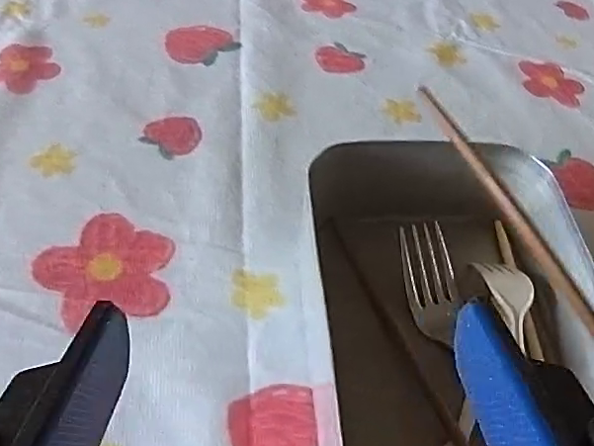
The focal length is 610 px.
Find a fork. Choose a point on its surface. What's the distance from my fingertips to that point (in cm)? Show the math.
Where the fingertips would meet: pixel (293, 313), depth ≈ 13.1 cm
Fork: pixel (424, 251), depth ≈ 28.4 cm
Forward = object depth - fingertip depth = 28.4 - 13.1 = 15.3 cm
Right of the fingertips ≈ 6.2 cm
Down from the fingertips ≈ 1.1 cm
Distance = √(forward² + right² + down²) = √(15.3² + 6.2² + 1.1²) = 16.5 cm
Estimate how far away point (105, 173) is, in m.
0.324
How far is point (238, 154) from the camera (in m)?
0.345
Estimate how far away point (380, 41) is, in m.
0.445
